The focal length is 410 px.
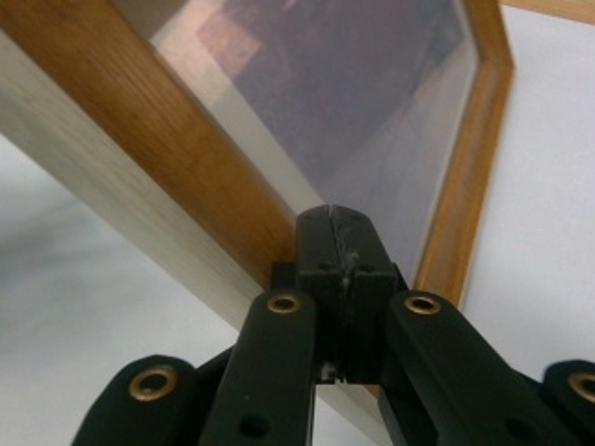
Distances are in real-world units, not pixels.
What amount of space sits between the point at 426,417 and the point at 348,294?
0.025 m

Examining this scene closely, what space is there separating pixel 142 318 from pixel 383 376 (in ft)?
0.566

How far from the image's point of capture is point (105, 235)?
26.2 cm

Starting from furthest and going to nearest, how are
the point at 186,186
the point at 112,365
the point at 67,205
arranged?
1. the point at 67,205
2. the point at 112,365
3. the point at 186,186

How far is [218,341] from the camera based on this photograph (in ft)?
0.659

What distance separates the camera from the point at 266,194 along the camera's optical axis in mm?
110

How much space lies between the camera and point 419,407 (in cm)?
6.9

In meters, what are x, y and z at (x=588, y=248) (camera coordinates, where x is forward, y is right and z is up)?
(0.195, 0.139, -0.012)

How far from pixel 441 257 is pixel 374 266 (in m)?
0.128

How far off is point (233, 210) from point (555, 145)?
0.221 metres

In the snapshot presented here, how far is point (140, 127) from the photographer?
8.3 centimetres

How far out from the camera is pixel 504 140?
0.247m

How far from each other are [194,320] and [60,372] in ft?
0.242

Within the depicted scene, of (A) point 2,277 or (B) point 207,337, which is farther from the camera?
(A) point 2,277

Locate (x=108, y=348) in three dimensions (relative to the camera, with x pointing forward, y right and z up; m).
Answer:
(0.209, -0.099, -0.066)

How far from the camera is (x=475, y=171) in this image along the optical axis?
23.2 centimetres

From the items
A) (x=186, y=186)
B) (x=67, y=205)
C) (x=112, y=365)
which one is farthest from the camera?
(x=67, y=205)

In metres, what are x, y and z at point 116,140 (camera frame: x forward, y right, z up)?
(0.078, -0.036, 0.016)

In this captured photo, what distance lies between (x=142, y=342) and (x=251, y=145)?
5.75 inches

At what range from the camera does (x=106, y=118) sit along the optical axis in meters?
0.078

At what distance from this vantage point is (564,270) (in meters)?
0.190

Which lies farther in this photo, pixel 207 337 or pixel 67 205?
pixel 67 205

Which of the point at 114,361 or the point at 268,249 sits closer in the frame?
the point at 268,249
